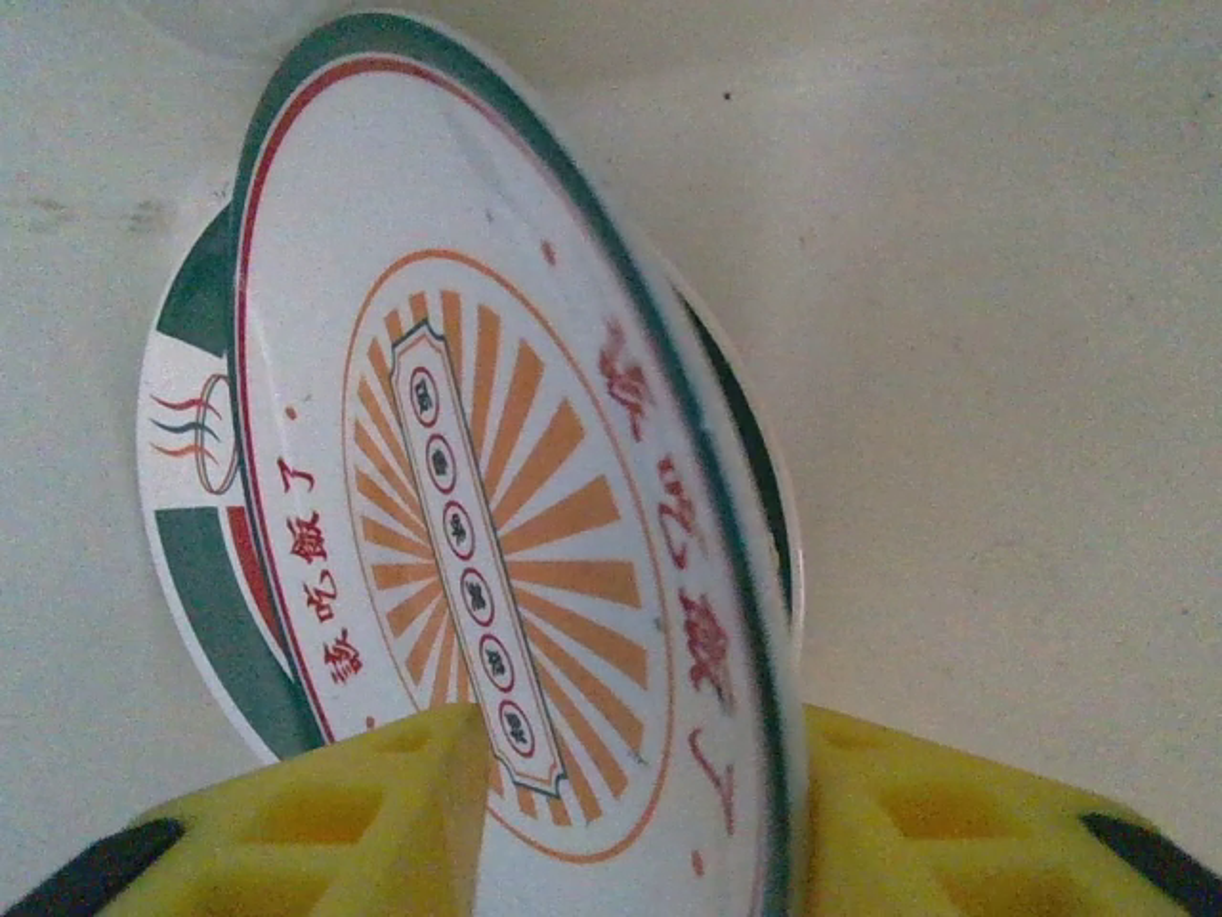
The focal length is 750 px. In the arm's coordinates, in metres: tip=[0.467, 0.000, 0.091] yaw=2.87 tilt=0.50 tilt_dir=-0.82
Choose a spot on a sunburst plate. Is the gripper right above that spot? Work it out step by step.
Sunburst plate: pixel (478, 497)
Spot straight below the gripper: (770, 565)
Gap right in the picture: about -0.049 m
Gap up in the picture: about 0.017 m
Picture right, in the arm's axes = (cos(yaw), sin(yaw)) = (cos(2.87), sin(2.87)) = (-0.963, 0.268)
Picture up, in the arm's axes = (-sin(yaw), cos(yaw)) = (-0.268, -0.963)
Move = gap right * picture right + gap up * picture up = -0.049 * (-0.963, 0.268) + 0.017 * (-0.268, -0.963) = (0.043, -0.030) m
New position = tip + move = (0.467, 0.000) + (0.043, -0.030) = (0.510, -0.030) m
Distance to move = sqrt(0.043^2 + (-0.030)^2) = 0.052 m
Lined up (within 0.02 m)? 0.052 >= 0.02, so no
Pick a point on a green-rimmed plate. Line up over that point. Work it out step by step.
Green-rimmed plate: pixel (191, 402)
Spot straight below the gripper: (770, 565)
Gap right in the picture: about -0.154 m
Gap up in the picture: about 0.031 m
Picture right, in the arm's axes = (cos(yaw), sin(yaw)) = (cos(2.87), sin(2.87)) = (-0.963, 0.268)
Picture up, in the arm's axes = (-sin(yaw), cos(yaw)) = (-0.268, -0.963)
Move = gap right * picture right + gap up * picture up = -0.154 * (-0.963, 0.268) + 0.031 * (-0.268, -0.963) = (0.140, -0.071) m
New position = tip + move = (0.467, 0.000) + (0.140, -0.071) = (0.607, -0.071) m
Distance to move = sqrt(0.140^2 + (-0.071)^2) = 0.157 m
Lined up before the move (within 0.02 m)? 0.157 >= 0.02, so no
